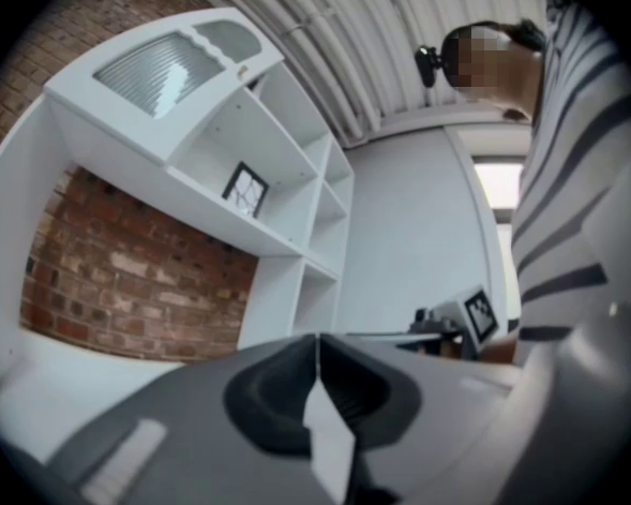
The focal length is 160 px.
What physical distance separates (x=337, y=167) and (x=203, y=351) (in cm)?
109.2

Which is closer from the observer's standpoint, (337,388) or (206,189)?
(337,388)

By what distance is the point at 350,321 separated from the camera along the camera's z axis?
3.099 feet

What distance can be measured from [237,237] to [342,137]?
1391 mm

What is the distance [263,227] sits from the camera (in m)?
0.365

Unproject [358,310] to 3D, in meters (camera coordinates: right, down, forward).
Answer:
(0.265, 0.358, 0.949)

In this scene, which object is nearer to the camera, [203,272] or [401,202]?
[203,272]

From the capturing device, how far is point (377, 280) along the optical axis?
0.962 metres

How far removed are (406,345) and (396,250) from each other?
3.088 ft

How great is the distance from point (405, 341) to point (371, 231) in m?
1.047

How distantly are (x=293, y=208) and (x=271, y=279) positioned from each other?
0.881 ft

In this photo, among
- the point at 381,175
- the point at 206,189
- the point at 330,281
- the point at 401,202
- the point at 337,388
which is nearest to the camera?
the point at 337,388

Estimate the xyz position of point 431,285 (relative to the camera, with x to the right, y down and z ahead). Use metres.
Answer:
(0.652, 0.186, 0.791)

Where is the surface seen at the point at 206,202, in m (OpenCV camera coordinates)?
(-0.212, -0.099, 0.272)

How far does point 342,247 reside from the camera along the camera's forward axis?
759 mm

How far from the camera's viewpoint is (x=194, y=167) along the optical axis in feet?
1.365

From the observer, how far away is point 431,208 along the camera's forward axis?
3.095 ft

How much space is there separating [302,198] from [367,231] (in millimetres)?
691

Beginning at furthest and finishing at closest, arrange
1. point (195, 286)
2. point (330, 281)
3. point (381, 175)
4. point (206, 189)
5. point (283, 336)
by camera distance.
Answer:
point (381, 175), point (330, 281), point (195, 286), point (283, 336), point (206, 189)

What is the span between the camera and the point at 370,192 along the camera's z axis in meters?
1.241

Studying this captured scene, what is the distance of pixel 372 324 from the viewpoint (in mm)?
876

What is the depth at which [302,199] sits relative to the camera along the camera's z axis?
0.578m

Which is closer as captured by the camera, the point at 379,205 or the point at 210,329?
the point at 210,329
